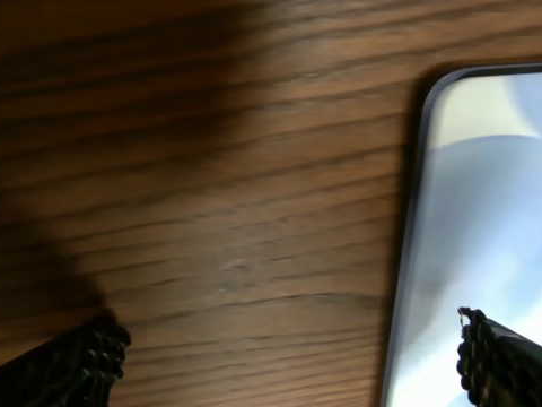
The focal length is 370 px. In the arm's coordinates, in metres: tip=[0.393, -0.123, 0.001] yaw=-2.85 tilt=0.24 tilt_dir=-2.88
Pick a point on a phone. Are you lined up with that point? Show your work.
Phone: at (533, 164)
Spot straight below the gripper: (279, 301)
Error right in the image ≈ 0.068 m
Error up in the image ≈ 0.039 m
Image right, in the arm's axes = (cos(yaw), sin(yaw)) = (cos(-2.85), sin(-2.85)) = (-0.958, -0.287)
Image up, in the arm's axes = (-sin(yaw), cos(yaw)) = (0.287, -0.958)
Move = error right × image right + error up × image up = 0.068 × (-0.958, -0.287) + 0.039 × (0.287, -0.958) = (-0.054, -0.057) m
New position = tip + move = (0.393, -0.123) + (-0.054, -0.057) = (0.339, -0.180) m
Distance to move = √((-0.054)² + (-0.057)²) = 0.079 m
Lined up (within 0.02 m)? 0.079 ≥ 0.02, so no
